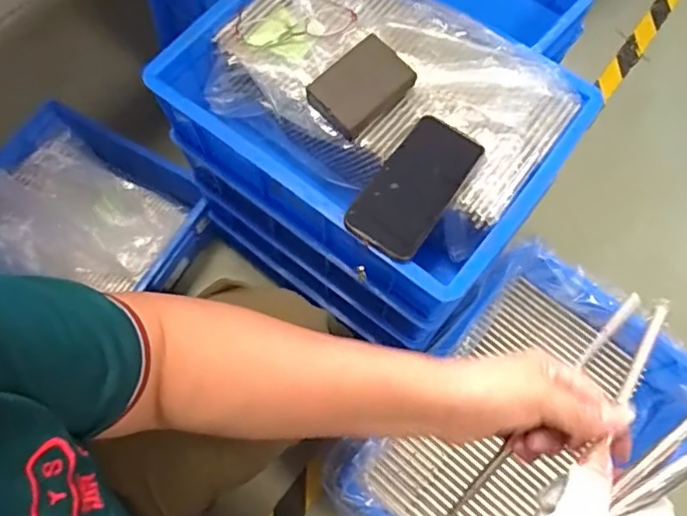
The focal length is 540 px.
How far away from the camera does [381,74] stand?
577mm

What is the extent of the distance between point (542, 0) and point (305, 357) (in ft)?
2.545

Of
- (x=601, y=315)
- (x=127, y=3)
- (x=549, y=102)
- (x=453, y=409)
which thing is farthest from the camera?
(x=127, y=3)

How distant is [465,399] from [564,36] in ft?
2.031

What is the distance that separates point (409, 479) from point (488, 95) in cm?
45.8

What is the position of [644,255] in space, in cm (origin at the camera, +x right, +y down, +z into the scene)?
(53.8, -0.5, 97.2)

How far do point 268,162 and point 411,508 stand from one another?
1.451ft

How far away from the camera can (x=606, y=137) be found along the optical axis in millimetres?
1032

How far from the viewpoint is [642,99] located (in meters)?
1.066

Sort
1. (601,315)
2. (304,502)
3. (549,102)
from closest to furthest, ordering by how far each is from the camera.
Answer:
1. (549,102)
2. (601,315)
3. (304,502)

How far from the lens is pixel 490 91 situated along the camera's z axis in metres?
0.591

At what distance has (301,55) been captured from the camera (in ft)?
1.977

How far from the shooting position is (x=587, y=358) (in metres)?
0.389

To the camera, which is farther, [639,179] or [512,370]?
[639,179]

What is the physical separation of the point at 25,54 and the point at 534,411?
3.981ft

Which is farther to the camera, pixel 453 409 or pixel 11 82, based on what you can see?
pixel 11 82

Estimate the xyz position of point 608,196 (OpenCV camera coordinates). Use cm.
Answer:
(48.7, -11.4, 100.3)

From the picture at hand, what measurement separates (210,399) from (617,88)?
1042 millimetres

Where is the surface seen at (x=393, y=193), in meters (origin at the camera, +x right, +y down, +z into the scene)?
(0.049, -0.064, 0.534)

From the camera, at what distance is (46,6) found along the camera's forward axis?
107.2cm

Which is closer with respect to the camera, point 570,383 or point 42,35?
point 570,383

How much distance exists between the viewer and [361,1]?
62.1 cm

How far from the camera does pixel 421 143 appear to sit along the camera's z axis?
0.552 metres
